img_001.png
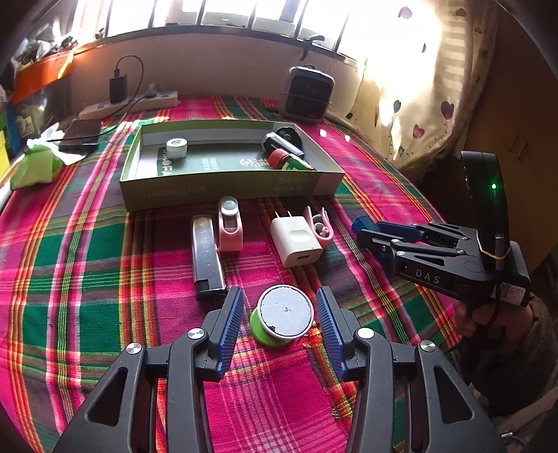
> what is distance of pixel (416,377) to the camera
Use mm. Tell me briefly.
The distance from the camera to pixel (416,377) is 52 mm.
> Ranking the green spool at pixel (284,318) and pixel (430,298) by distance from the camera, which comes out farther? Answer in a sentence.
Comparing the green spool at pixel (284,318) with pixel (430,298), the object at greater depth is pixel (430,298).
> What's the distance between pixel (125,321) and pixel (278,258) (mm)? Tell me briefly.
The distance from pixel (125,321) to pixel (278,258) is 132 mm.
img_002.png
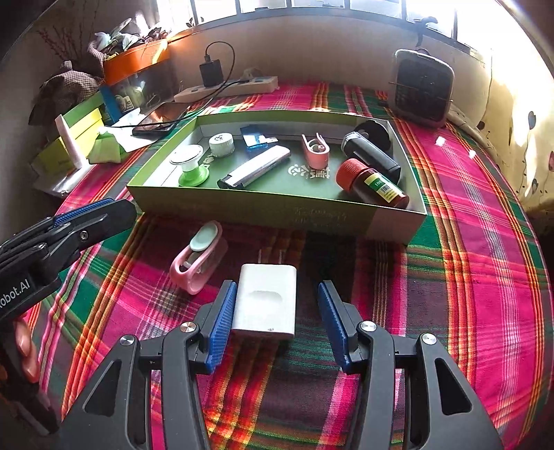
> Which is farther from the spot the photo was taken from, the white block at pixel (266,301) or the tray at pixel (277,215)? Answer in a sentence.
Comparing the tray at pixel (277,215) and the white block at pixel (266,301), the more distant object is the tray.
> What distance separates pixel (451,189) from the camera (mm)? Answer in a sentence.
Seen from the camera, pixel (451,189) lies at a depth of 175 mm.
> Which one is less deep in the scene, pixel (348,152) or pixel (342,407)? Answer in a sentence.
Comparing pixel (348,152) with pixel (342,407), the nearer to the camera is pixel (342,407).
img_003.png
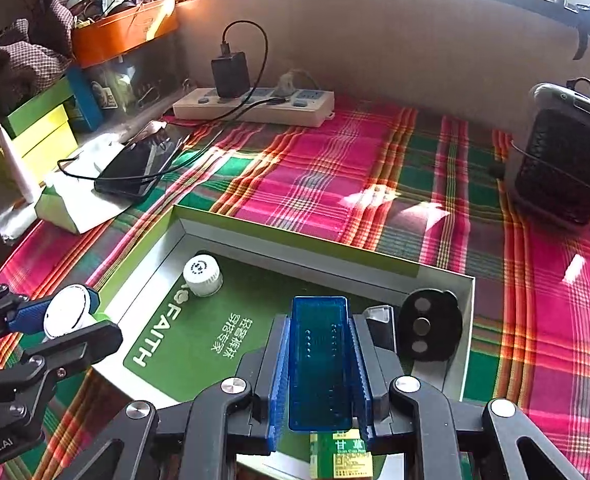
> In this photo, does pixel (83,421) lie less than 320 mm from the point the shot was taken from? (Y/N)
Y
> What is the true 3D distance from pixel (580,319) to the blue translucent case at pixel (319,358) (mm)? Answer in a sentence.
Pixel (580,319) and the blue translucent case at pixel (319,358) sit about 236 mm from each other.
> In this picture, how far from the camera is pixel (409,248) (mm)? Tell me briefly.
Pixel (409,248) appears at a camera distance of 246 mm.
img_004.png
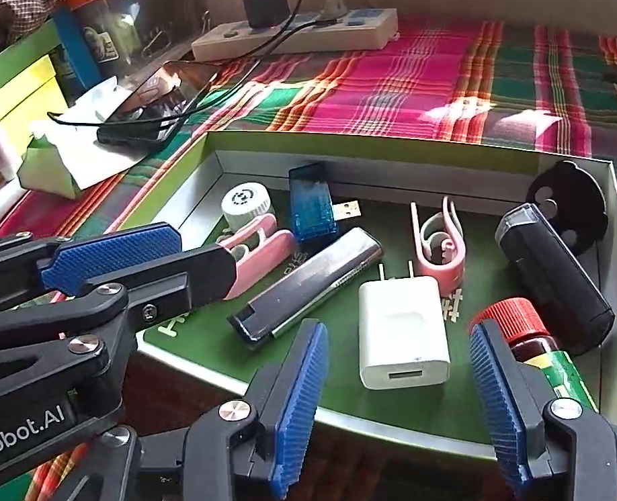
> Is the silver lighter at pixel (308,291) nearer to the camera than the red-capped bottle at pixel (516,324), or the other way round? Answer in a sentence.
The nearer to the camera, of the red-capped bottle at pixel (516,324) and the silver lighter at pixel (308,291), is the red-capped bottle.
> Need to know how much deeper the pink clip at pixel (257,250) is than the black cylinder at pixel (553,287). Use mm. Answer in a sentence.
Compared with the black cylinder at pixel (553,287), the pink clip at pixel (257,250) is farther from the lens by 62 mm.
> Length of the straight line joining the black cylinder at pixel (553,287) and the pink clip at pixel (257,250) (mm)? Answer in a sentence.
The actual distance between the black cylinder at pixel (553,287) and the pink clip at pixel (257,250) is close to 132 mm.
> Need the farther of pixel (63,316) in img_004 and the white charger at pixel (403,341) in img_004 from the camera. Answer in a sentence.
Seen from the camera, of pixel (63,316) in img_004 and the white charger at pixel (403,341) in img_004 the further one is the white charger at pixel (403,341) in img_004.
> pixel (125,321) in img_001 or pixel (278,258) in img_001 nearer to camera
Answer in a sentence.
Depth-wise, of pixel (125,321) in img_001 and pixel (278,258) in img_001, the nearer is pixel (125,321) in img_001.
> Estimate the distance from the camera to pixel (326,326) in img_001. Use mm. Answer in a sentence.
The estimated depth of pixel (326,326) in img_001 from the camera is 92 mm.
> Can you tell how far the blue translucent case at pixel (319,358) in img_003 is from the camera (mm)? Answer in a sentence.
Measured from the camera, the blue translucent case at pixel (319,358) in img_003 is 108 mm away.
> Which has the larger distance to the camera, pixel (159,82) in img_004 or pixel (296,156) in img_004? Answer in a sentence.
Of the two, pixel (159,82) in img_004 and pixel (296,156) in img_004, the farther is pixel (159,82) in img_004.
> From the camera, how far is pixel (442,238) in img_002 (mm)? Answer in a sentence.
The z-distance from the camera to pixel (442,238) in img_002 is 139 mm.
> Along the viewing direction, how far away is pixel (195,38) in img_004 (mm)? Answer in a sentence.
Along the camera's viewing axis, pixel (195,38) in img_004 is 598 mm out.
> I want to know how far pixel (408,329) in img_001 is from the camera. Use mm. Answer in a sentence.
Along the camera's viewing axis, pixel (408,329) in img_001 is 159 mm out.
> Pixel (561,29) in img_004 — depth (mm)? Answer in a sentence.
The camera sees pixel (561,29) in img_004 at a depth of 357 mm.
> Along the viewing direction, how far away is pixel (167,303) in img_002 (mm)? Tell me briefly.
The camera depth at pixel (167,303) in img_002 is 129 mm.
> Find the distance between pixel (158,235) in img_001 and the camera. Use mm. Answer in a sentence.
From the look of it, pixel (158,235) in img_001 is 164 mm from the camera.
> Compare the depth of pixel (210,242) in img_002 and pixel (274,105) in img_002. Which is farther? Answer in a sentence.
In terms of distance to the camera, between pixel (210,242) in img_002 and pixel (274,105) in img_002 the larger belongs to pixel (274,105) in img_002.
